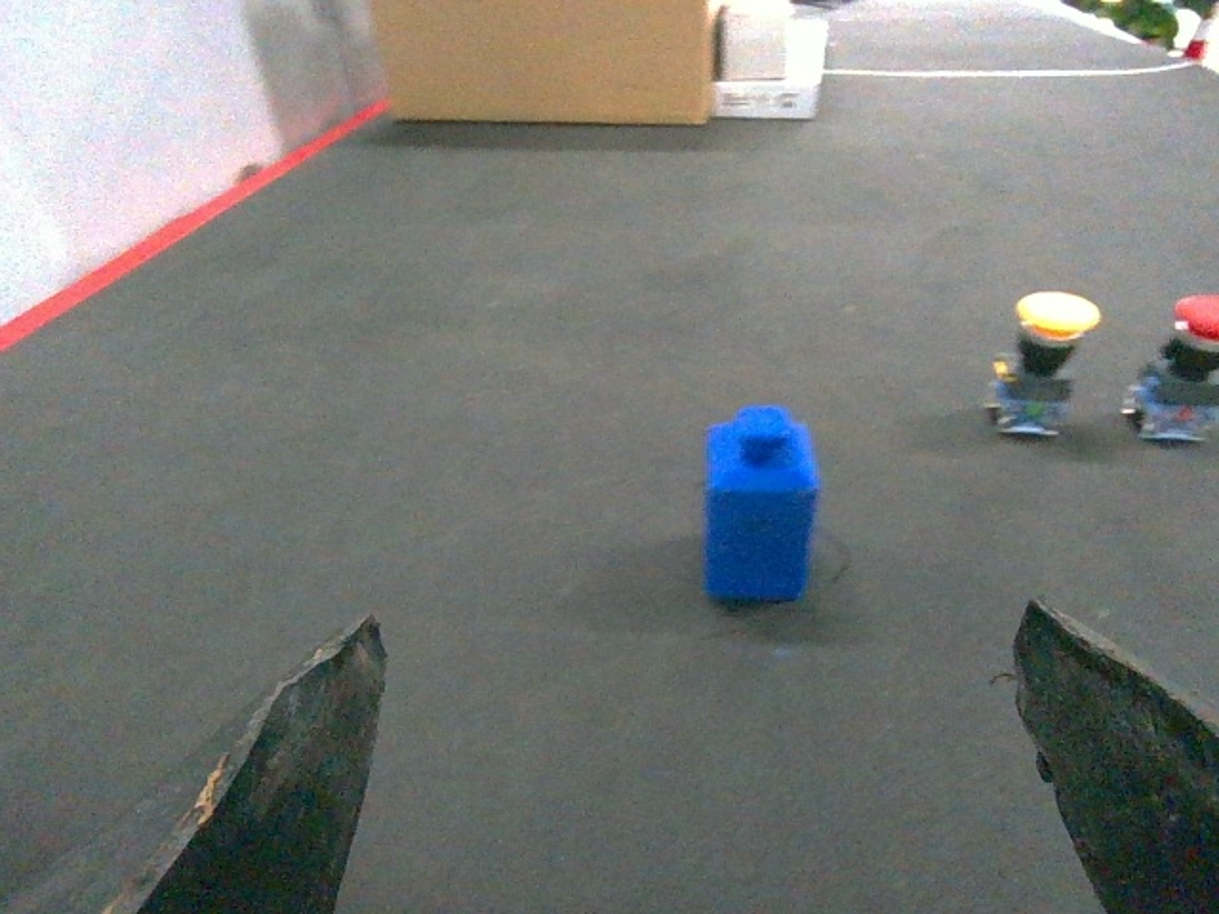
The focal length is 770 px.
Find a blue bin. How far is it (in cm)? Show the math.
Location: (764, 484)
Opposite edges: (705, 503), (816, 503)
Size in the image = 816 - 705 = 111 px
Real size: about 4.7 cm
Depth = focal length * real size / size in the image = 770 * 4.7 / 111 = 32.6 cm
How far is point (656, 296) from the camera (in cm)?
63.4
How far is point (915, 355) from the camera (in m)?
0.540
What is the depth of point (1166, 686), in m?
0.077
